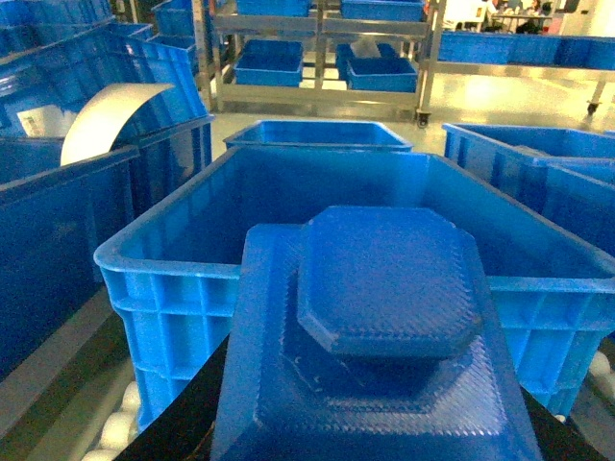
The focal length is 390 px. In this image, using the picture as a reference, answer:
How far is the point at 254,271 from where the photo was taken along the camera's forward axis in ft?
0.23

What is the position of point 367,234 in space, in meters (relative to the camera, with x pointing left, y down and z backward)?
(-0.009, -0.001, -0.069)

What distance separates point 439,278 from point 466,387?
0.02 m

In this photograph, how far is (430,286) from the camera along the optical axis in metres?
0.06

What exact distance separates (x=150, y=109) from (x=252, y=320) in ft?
2.33

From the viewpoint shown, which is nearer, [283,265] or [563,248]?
[283,265]

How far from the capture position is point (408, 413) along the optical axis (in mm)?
60

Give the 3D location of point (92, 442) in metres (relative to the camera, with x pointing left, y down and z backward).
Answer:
(0.180, 0.165, -0.312)

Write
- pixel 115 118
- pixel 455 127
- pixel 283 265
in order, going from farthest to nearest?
pixel 455 127
pixel 115 118
pixel 283 265

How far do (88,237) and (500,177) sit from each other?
0.67m

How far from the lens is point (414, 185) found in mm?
613

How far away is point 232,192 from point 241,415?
0.50 meters

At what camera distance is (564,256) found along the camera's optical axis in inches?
11.11

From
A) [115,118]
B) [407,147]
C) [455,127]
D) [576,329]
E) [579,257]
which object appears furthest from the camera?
[455,127]

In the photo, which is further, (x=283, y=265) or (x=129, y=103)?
(x=129, y=103)

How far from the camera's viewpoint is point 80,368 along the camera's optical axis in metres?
0.36

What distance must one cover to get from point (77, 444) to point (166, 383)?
0.14 meters

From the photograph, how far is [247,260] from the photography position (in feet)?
0.24

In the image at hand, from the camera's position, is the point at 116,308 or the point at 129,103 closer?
the point at 116,308

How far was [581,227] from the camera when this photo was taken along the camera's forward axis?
0.50 metres

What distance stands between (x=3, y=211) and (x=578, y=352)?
1.490 ft

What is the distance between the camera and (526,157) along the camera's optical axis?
60.8cm

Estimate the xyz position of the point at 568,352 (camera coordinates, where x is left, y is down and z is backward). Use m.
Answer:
(-0.157, 0.071, -0.240)
